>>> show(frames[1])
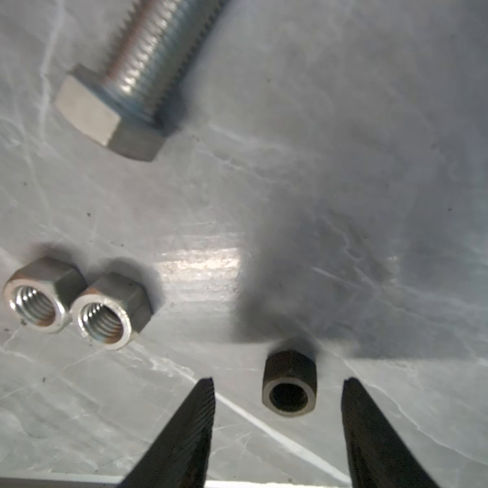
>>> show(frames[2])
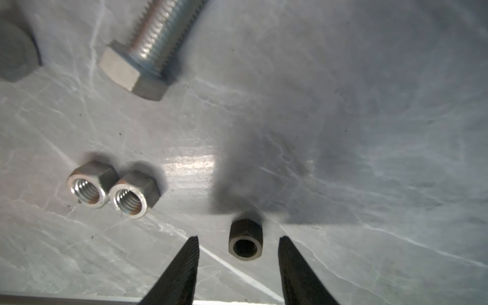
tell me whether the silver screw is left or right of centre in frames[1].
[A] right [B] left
B
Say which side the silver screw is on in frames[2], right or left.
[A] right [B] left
B
